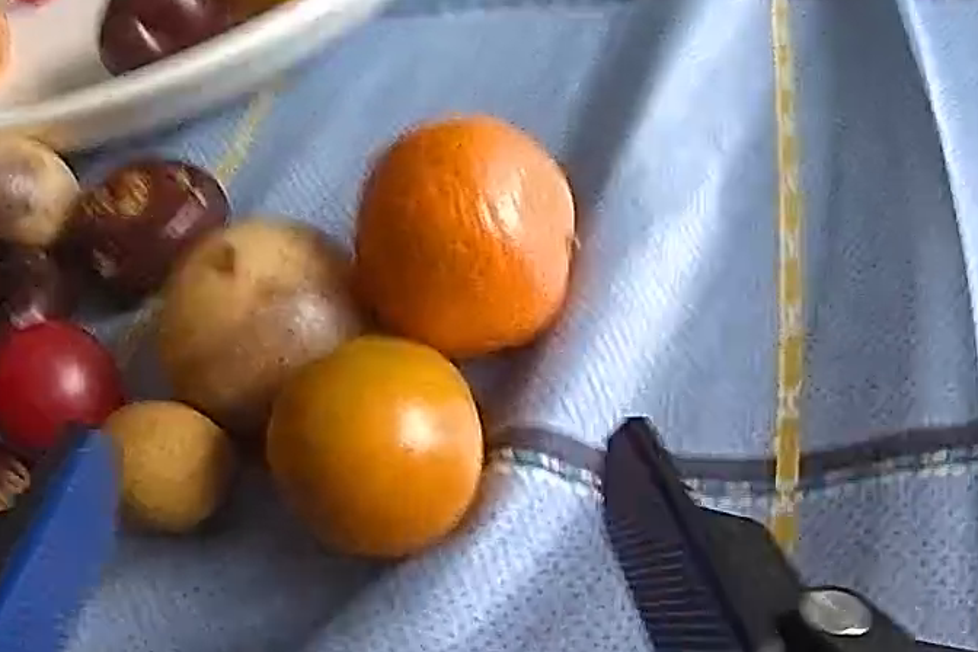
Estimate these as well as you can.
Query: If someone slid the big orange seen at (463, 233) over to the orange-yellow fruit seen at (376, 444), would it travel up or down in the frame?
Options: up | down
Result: down
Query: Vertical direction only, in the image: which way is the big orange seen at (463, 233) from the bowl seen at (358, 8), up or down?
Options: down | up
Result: down
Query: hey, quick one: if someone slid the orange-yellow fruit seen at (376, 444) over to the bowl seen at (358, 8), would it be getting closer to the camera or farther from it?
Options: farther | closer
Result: farther
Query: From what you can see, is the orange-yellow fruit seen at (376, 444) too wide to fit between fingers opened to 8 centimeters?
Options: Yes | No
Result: No
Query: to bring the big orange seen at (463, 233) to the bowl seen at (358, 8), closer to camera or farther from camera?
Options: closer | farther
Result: farther
